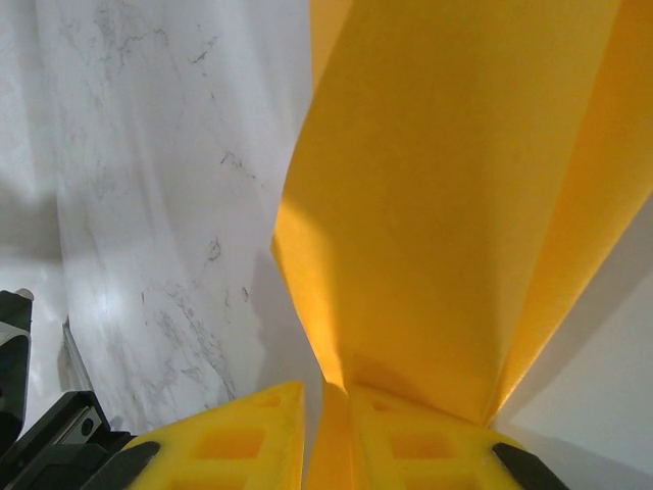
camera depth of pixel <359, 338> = 0.08 m
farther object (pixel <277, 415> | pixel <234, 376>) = pixel <234, 376>
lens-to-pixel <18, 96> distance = 0.51 m
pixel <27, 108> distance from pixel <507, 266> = 0.65 m
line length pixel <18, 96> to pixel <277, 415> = 0.63 m
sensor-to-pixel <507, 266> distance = 0.06 m
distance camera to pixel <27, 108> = 0.52 m
